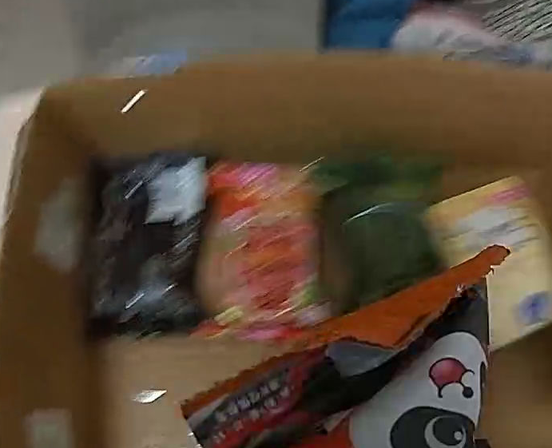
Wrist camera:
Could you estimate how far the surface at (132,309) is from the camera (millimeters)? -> ~280 mm
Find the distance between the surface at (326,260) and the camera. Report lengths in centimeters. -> ~28.5 cm
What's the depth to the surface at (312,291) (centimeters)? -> ~27.9 cm
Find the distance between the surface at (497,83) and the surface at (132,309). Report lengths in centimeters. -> ~24.6 cm
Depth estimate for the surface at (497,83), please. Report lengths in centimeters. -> ~24.9 cm
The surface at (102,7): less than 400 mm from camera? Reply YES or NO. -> NO
